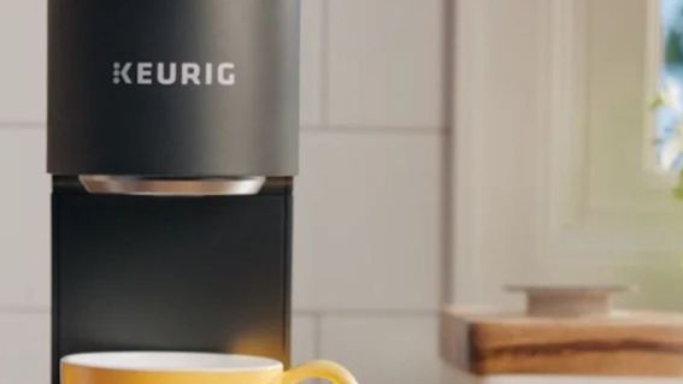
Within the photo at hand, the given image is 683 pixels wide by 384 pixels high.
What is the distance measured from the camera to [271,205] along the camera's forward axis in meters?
0.84

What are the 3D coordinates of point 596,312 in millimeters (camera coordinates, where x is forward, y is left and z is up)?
(1110, -155, -74)

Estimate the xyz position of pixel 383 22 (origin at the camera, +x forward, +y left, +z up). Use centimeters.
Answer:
(128, -3, 12)

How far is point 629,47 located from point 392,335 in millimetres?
271

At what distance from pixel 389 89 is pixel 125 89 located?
53cm

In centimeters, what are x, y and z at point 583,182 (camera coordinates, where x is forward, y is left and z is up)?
(133, -18, 1)

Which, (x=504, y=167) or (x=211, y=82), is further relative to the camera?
(x=504, y=167)

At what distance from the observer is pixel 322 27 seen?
1.28 metres

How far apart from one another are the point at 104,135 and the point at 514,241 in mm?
566

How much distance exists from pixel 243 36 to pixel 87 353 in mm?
171

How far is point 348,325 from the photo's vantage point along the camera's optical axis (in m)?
1.28

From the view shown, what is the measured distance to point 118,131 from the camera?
773 millimetres

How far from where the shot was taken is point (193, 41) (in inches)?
30.4

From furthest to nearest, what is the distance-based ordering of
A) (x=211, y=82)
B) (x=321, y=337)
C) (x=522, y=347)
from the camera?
1. (x=321, y=337)
2. (x=522, y=347)
3. (x=211, y=82)

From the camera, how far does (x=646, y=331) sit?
3.57 feet

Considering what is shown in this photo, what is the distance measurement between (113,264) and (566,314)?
365 mm

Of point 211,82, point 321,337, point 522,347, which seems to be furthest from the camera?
point 321,337

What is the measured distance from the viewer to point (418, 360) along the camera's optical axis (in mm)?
1293

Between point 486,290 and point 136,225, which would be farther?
point 486,290

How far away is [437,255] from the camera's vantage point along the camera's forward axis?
4.23ft

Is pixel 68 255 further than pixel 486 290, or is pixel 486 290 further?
pixel 486 290

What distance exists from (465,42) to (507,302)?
185 mm

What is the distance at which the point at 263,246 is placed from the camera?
2.77 feet
